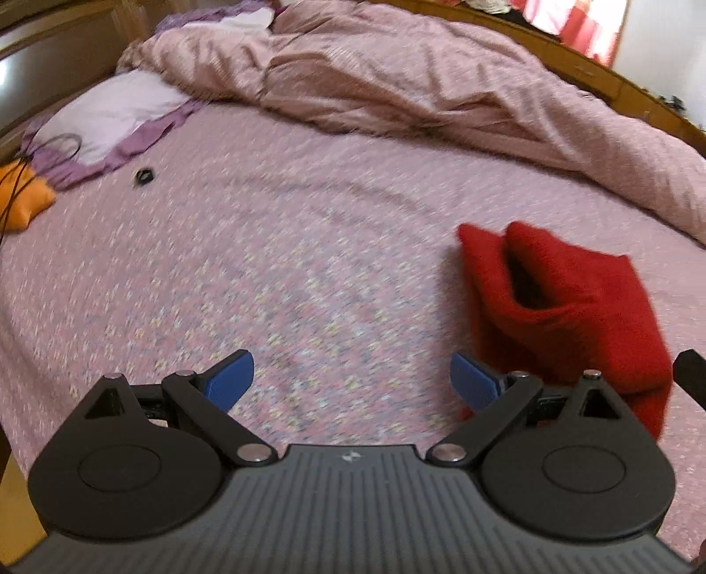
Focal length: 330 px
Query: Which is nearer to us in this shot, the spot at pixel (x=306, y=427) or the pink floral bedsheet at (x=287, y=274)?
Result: spot at pixel (x=306, y=427)
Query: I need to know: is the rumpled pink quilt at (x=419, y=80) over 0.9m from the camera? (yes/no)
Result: No
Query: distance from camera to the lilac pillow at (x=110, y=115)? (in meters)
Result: 0.468
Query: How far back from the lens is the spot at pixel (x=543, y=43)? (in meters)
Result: 1.489
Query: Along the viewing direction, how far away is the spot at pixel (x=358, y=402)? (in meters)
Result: 0.236
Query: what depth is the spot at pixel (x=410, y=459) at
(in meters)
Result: 0.058
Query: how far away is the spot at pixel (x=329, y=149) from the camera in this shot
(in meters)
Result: 0.504
